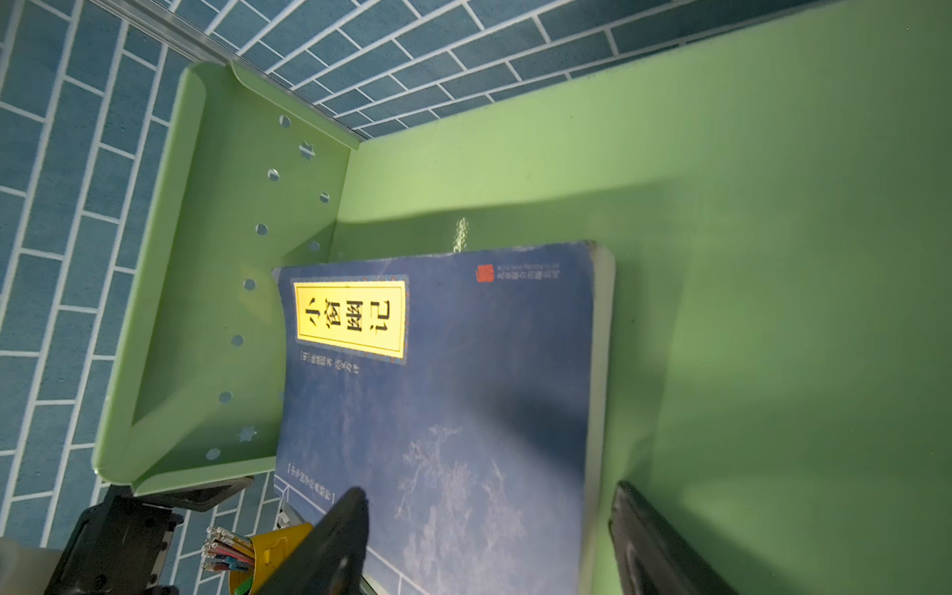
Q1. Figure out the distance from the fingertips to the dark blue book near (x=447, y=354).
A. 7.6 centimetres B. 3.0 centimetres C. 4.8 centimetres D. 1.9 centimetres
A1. C

